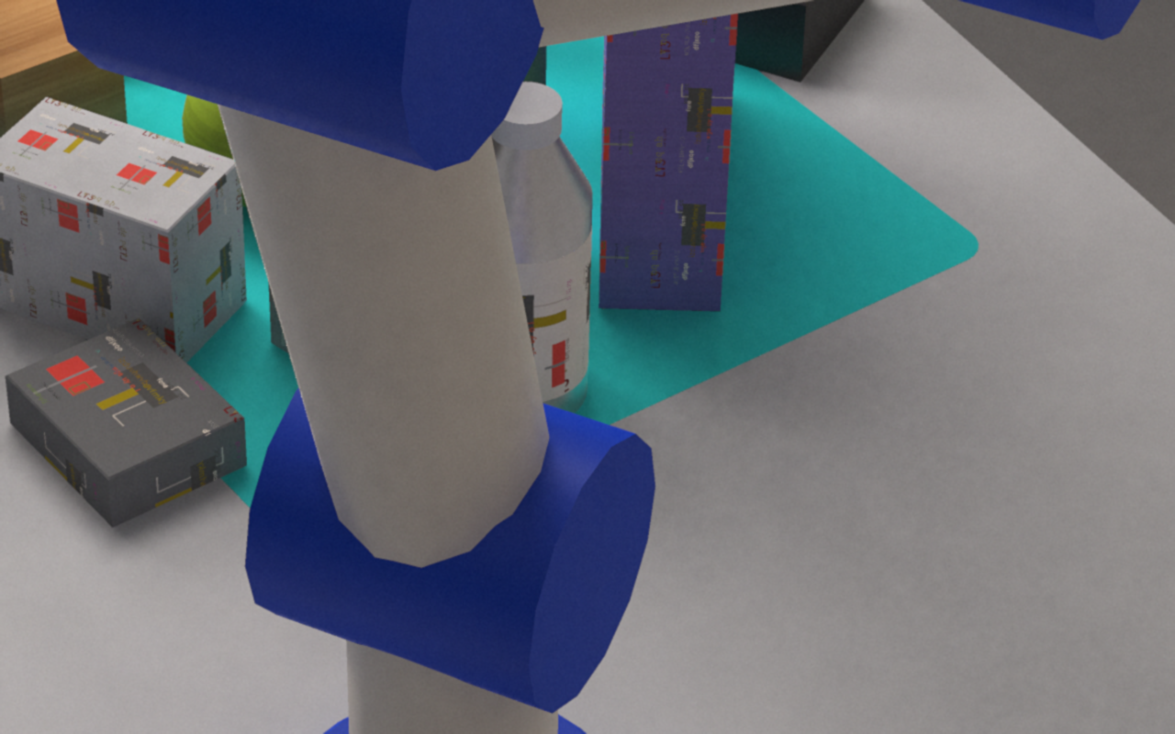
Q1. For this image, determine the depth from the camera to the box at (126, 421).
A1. 1.48 meters

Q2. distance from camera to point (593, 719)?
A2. 1.39 meters

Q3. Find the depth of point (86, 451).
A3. 1.47 meters

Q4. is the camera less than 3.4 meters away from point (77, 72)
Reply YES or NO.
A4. YES

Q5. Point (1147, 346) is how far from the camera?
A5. 1.58 meters

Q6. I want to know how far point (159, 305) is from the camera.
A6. 1.53 meters

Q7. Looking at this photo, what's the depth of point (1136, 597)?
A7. 1.45 meters

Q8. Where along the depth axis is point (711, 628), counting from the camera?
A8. 1.43 meters

